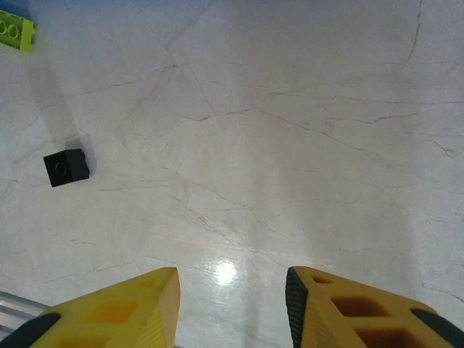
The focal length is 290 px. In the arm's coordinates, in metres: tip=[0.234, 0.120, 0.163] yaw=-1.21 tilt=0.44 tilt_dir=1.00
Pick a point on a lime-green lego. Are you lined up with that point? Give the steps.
Lime-green lego: at (17, 29)
Going straight down, the gripper lands at: (281, 196)
Error right in the image: about -0.257 m
Error up in the image: about 0.160 m
Image right, in the arm's axes = (cos(yaw), sin(yaw)) = (cos(-1.21), sin(-1.21)) = (0.353, -0.936)
Image up, in the arm's axes = (-sin(yaw), cos(yaw)) = (0.936, 0.353)
Move = error right * image right + error up * image up = -0.257 * (0.353, -0.936) + 0.160 * (0.936, 0.353) = (0.059, 0.297) m
Target = tip + move = (0.234, 0.120) + (0.059, 0.297) = (0.293, 0.417) m
Distance to move = sqrt(0.059^2 + 0.297^2) = 0.303 m
Lined up (within 0.02 m)? 0.303 >= 0.02, so no
